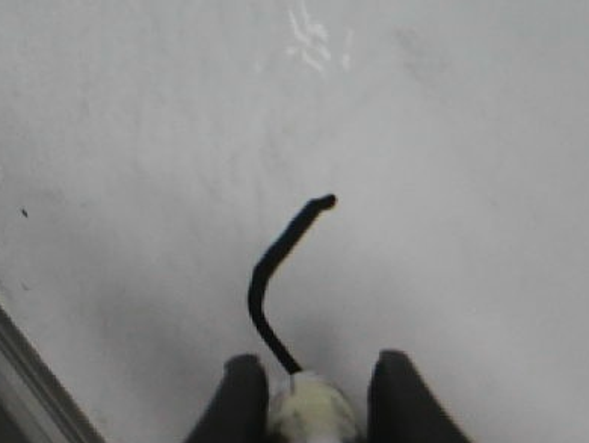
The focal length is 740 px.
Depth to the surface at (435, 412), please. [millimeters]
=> 93 mm
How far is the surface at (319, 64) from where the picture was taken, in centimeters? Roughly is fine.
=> 18 cm
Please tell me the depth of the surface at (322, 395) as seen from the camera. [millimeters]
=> 108 mm
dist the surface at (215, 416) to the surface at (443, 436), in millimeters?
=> 28 mm
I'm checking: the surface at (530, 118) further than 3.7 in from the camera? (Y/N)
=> Y
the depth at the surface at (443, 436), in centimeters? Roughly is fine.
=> 9 cm
